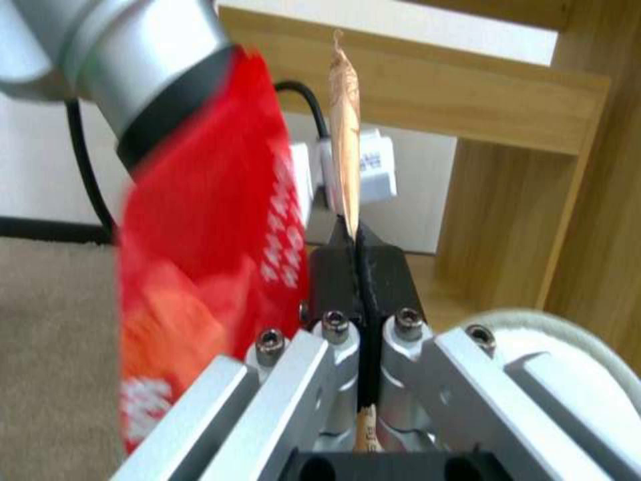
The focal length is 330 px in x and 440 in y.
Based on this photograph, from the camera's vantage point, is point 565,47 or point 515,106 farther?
point 565,47

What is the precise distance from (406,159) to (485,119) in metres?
0.53

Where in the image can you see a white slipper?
(568, 361)

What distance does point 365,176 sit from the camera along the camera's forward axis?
6.79 inches

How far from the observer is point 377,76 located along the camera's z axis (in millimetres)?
447

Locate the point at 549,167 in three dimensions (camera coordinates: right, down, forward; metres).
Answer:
(0.408, -0.092, 0.573)

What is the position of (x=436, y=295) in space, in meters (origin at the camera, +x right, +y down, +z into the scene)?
(0.296, 0.114, 0.831)

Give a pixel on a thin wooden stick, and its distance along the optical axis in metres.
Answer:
(346,134), 0.136 metres

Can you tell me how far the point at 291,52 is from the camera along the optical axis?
1.391 ft

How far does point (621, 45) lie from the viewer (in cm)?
56.6

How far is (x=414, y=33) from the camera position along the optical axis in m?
0.91

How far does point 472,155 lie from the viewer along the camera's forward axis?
811 millimetres

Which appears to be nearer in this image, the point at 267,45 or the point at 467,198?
the point at 267,45

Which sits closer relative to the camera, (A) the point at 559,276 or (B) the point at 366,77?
(B) the point at 366,77

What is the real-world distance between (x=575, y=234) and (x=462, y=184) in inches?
10.61

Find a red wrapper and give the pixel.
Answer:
(207, 234)

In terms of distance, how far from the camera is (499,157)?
2.319ft

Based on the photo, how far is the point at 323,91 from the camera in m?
0.44

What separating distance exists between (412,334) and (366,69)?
15.80 inches

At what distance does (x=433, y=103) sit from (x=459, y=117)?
4.6 cm
